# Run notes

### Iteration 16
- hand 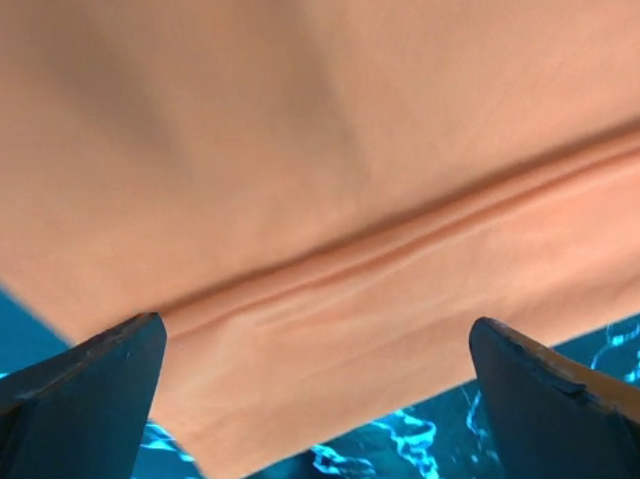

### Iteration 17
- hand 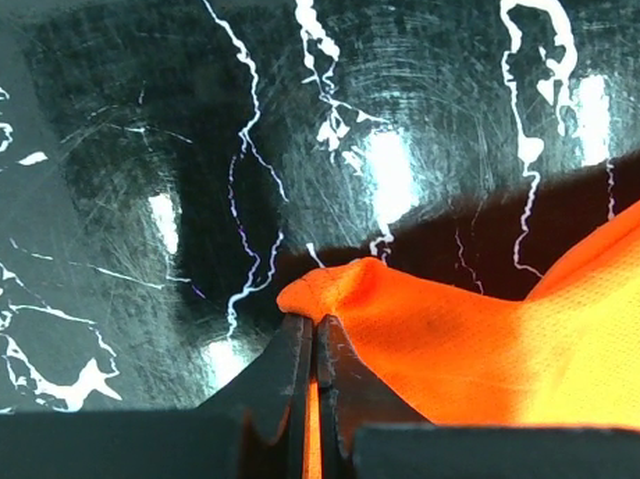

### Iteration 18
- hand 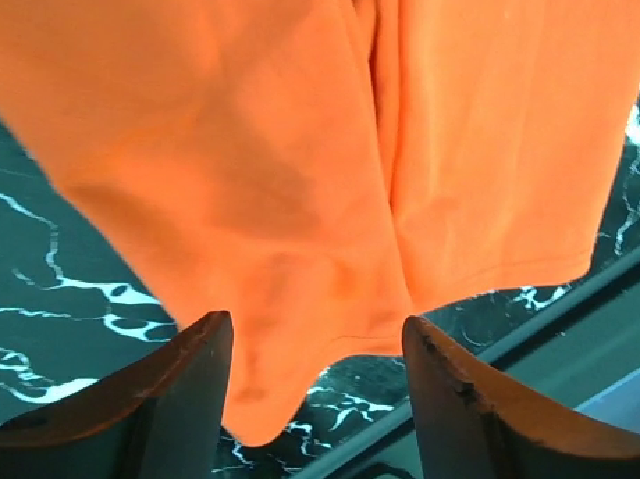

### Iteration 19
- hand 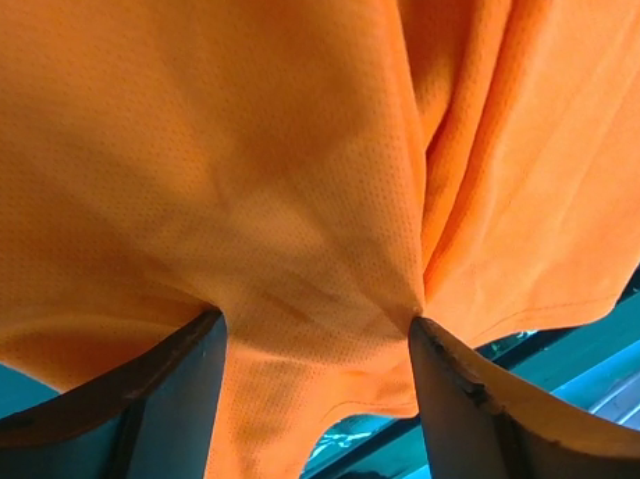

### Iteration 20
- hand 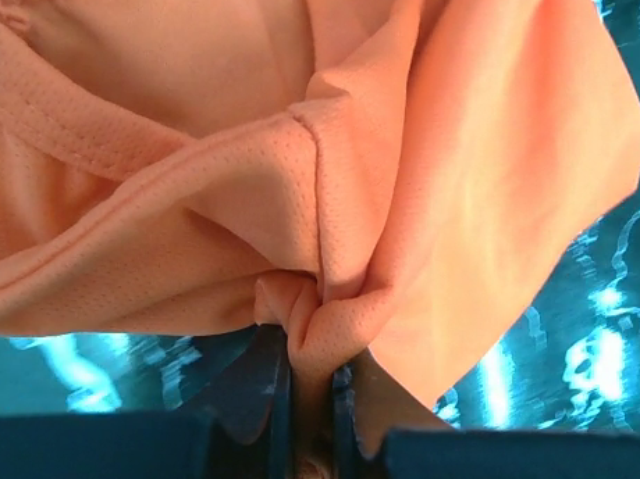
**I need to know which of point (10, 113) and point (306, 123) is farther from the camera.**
point (10, 113)

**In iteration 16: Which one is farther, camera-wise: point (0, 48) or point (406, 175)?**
point (406, 175)

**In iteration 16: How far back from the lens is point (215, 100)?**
approximately 17.6 centimeters

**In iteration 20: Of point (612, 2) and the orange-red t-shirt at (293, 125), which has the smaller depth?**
the orange-red t-shirt at (293, 125)

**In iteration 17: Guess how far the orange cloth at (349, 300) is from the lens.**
approximately 14.5 centimeters

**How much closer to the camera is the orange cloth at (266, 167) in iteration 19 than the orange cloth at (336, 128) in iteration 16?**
7.8 centimeters

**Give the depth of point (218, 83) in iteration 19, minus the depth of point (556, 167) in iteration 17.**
-5.3 centimeters

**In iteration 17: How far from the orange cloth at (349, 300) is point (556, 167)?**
approximately 6.7 centimeters

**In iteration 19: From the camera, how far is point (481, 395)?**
approximately 8.8 centimeters

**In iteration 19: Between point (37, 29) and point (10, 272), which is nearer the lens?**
point (37, 29)

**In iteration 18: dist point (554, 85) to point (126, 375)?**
approximately 18.4 centimeters

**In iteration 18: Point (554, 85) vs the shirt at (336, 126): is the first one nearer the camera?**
nope

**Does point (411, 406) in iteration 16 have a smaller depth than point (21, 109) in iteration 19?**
nope

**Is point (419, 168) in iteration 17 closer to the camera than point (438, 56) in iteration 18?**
yep

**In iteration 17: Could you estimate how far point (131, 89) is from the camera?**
approximately 12.7 centimeters

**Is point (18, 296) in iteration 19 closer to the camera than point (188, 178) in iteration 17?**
yep

